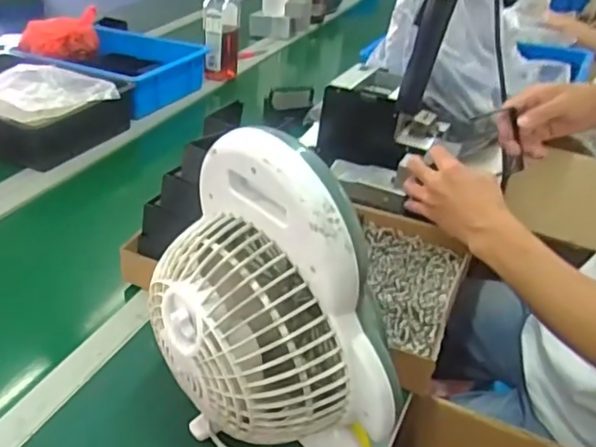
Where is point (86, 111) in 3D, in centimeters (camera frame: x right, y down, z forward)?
(-39.0, -20.9, 100.8)

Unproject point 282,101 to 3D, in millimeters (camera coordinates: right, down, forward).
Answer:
(-40, -250, 1208)

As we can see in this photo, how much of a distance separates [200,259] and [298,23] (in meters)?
1.500

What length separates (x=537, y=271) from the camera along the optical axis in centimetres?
66.8

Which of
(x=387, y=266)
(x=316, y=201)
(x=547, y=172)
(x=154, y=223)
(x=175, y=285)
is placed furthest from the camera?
(x=547, y=172)

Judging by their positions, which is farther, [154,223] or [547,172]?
[547,172]

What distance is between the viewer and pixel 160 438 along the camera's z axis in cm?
52.7

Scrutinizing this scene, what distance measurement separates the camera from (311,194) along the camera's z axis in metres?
0.398

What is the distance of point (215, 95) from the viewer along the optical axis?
4.392 feet

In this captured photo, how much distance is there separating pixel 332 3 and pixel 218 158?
1.704 meters

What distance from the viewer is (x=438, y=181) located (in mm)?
773

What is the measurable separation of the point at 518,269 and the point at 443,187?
0.140m

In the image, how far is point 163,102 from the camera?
1221 millimetres

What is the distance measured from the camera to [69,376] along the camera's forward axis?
0.586 metres

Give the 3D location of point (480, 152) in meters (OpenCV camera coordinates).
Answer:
(0.295, -0.117, 1.058)

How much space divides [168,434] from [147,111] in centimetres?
81.2

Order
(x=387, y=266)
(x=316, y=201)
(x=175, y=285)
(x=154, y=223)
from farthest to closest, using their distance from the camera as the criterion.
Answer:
(x=387, y=266) → (x=154, y=223) → (x=175, y=285) → (x=316, y=201)

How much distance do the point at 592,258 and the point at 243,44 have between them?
1276mm

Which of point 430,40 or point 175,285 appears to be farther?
point 430,40

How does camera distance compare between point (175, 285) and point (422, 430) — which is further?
point (422, 430)

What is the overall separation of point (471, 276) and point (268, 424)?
723 millimetres

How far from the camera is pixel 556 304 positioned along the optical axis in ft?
2.122

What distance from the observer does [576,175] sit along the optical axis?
1145mm
